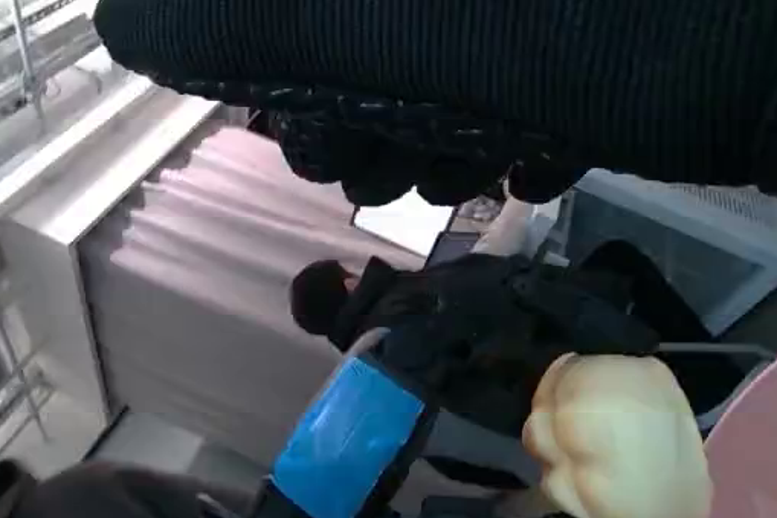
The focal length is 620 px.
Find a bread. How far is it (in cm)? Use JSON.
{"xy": [611, 430], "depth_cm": 16.4}
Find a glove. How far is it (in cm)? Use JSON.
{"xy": [441, 45], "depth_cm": 9.4}
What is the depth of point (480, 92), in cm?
9.6
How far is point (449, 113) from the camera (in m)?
0.101
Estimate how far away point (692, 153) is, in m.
0.091
